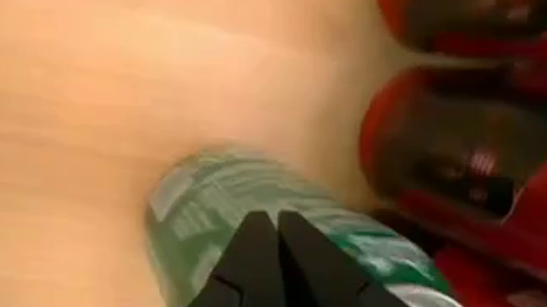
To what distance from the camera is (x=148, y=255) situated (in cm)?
20.4

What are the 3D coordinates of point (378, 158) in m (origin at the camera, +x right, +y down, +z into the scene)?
(0.043, 0.002, 0.226)

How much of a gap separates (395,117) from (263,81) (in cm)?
5.5

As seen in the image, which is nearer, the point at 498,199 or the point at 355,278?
the point at 355,278

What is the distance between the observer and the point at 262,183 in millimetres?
170

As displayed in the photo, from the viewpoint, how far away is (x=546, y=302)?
166mm

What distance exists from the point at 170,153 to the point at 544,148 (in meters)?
0.126

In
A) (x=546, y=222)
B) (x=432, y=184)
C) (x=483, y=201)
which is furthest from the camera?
(x=432, y=184)

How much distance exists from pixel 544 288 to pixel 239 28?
137mm

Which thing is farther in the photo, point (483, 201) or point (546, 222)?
point (483, 201)

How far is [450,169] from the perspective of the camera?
187mm

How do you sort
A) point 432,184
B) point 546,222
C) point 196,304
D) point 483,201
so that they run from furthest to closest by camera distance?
point 432,184, point 483,201, point 546,222, point 196,304

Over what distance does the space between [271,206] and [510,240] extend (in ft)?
0.243

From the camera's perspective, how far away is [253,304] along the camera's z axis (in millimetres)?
67

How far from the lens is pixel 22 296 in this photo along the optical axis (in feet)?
0.621

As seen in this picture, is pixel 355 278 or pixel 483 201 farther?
pixel 483 201

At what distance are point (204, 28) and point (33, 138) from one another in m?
0.075

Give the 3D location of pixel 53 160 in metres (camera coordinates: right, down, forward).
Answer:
(-0.081, 0.002, 0.189)

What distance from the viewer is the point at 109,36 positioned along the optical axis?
0.624 feet

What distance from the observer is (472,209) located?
0.585 ft

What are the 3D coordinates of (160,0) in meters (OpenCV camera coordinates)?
(-0.042, -0.057, 0.195)

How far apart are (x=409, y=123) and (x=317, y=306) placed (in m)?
0.150

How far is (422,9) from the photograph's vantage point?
20.4 cm
